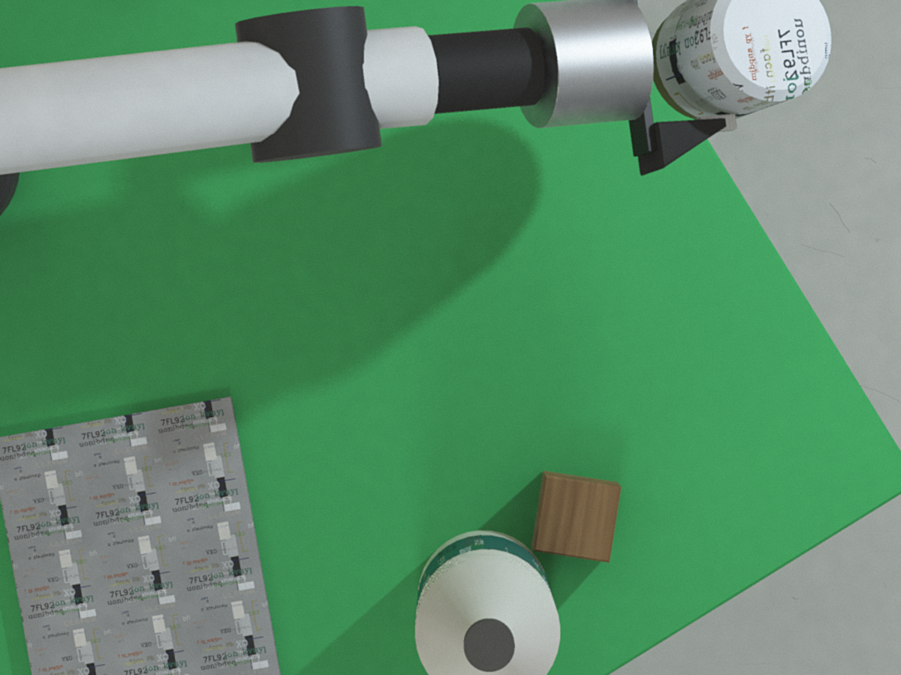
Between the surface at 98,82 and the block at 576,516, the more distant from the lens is the block at 576,516.
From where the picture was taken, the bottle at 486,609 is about 2.1 m away.
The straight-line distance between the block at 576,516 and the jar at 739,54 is 0.4 m.
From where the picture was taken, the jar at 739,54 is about 2.1 m away.
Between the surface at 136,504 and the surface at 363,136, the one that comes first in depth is the surface at 363,136.
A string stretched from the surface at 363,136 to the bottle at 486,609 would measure 0.3 m.
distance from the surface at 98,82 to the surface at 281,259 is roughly 0.4 m
